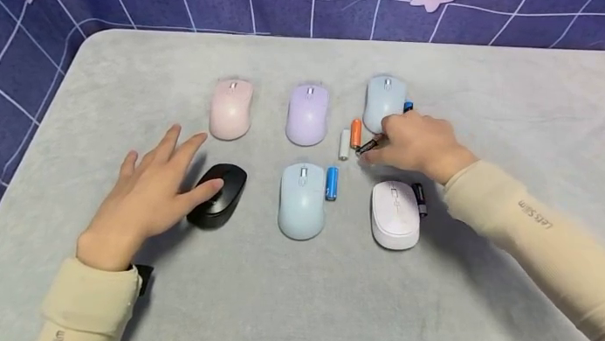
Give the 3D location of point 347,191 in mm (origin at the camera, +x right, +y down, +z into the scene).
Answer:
(61, 30, 564)

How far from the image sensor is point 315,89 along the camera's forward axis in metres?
0.619

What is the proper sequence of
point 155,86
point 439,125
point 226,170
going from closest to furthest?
1. point 439,125
2. point 226,170
3. point 155,86

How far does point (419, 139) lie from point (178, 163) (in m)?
0.274

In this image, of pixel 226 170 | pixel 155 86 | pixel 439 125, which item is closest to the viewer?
pixel 439 125

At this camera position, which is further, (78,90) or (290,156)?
(78,90)

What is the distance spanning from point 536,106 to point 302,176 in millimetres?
390

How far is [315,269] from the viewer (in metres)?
0.526

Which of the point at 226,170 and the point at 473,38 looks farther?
the point at 473,38

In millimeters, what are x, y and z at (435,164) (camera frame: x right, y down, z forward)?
(146, -7, 454)

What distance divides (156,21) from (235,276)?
48.2 centimetres

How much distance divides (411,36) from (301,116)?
0.866ft

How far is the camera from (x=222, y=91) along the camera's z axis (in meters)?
0.617

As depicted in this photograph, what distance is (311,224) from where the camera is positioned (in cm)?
53.8

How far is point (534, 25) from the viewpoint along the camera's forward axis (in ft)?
2.023

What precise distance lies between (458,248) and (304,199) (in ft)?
0.671

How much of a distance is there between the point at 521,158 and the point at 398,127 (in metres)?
0.221

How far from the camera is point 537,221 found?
0.387 metres

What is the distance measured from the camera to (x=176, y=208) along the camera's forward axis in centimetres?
45.9

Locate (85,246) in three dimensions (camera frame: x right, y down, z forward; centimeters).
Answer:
(-20.0, 7.6, 41.4)

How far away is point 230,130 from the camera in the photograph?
60.5 cm

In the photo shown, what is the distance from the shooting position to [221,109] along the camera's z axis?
0.608 metres
